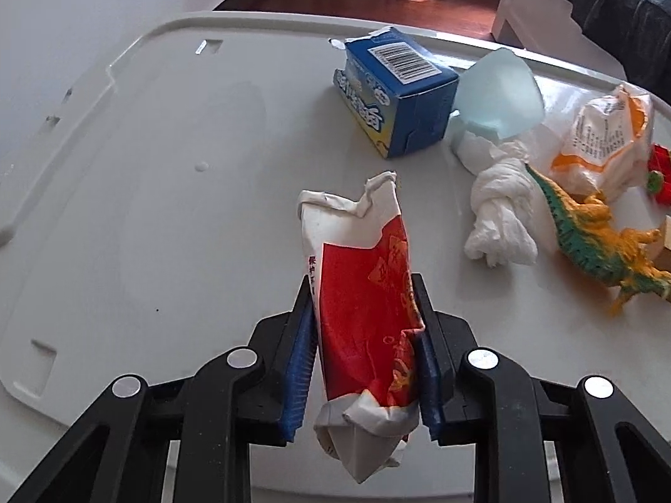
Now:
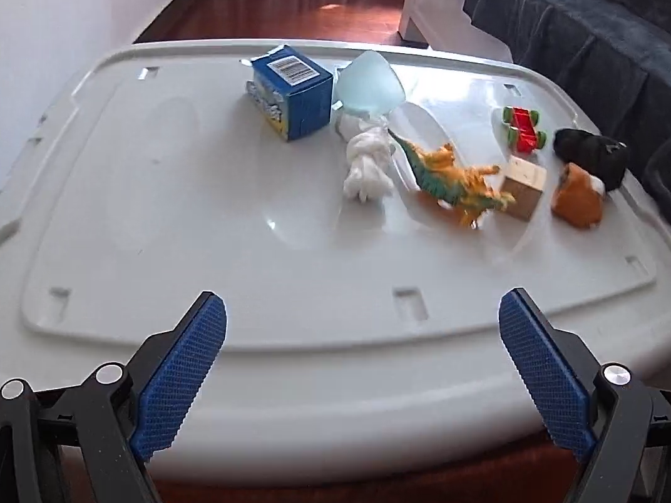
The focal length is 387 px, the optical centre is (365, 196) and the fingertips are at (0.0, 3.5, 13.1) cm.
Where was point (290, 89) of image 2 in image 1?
[400, 88]
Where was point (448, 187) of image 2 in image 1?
[603, 258]
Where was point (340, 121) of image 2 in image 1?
[460, 140]
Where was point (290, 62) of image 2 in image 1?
[400, 50]
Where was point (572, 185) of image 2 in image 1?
out of view
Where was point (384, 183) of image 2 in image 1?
[527, 249]
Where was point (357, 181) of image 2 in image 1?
[494, 243]
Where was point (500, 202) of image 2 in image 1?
[661, 285]
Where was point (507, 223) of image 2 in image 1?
[651, 306]
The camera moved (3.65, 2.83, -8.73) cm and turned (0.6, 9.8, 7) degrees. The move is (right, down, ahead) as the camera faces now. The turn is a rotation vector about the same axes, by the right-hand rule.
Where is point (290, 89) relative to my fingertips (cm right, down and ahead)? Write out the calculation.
In image 1: (400, 88)
Lens distortion: too large to triangulate
Depth by eye ≈ 29.5 cm
Right of the camera ≈ -6.0 cm
Down from the camera ≈ -8.5 cm
From the fingertips = (right, down, depth) − fingertips = (-6.0, -8.5, 29.5) − (0.0, 3.5, 13.1) = (-6.0, -12.0, 16.4) cm
Between the fingers? no
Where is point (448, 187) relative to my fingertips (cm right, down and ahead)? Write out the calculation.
In image 1: (603, 258)
Lens distortion: too large to triangulate
Depth by eye ≈ 28.2 cm
Right of the camera ≈ 6.2 cm
Down from the camera ≈ -0.7 cm
From the fingertips = (right, down, depth) − fingertips = (6.2, -0.7, 28.2) − (0.0, 3.5, 13.1) = (6.2, -4.2, 15.1) cm
Between the fingers? no
